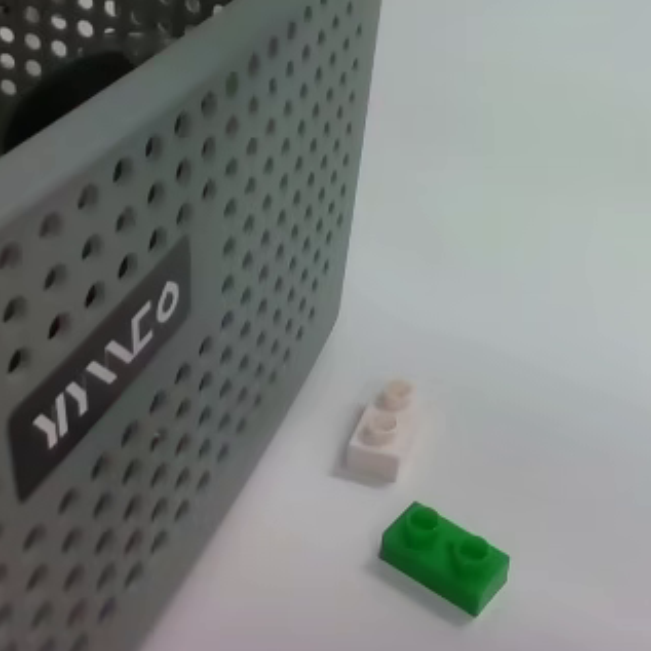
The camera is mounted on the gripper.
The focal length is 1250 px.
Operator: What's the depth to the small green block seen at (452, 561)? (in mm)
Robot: The small green block seen at (452, 561) lies at roughly 325 mm from the camera.
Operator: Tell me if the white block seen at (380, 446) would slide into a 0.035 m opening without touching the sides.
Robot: yep
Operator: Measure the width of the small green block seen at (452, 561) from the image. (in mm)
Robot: The small green block seen at (452, 561) has a width of 17 mm.
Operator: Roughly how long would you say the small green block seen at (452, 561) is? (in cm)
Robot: Along its longest axis, the small green block seen at (452, 561) measures 3 cm.
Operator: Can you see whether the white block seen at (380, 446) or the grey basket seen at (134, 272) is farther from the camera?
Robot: Between the white block seen at (380, 446) and the grey basket seen at (134, 272), the object deeper in the scene is the white block.
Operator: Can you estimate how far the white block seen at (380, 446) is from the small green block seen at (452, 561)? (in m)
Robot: The direct distance between the small green block seen at (452, 561) and the white block seen at (380, 446) works out to 0.05 m.
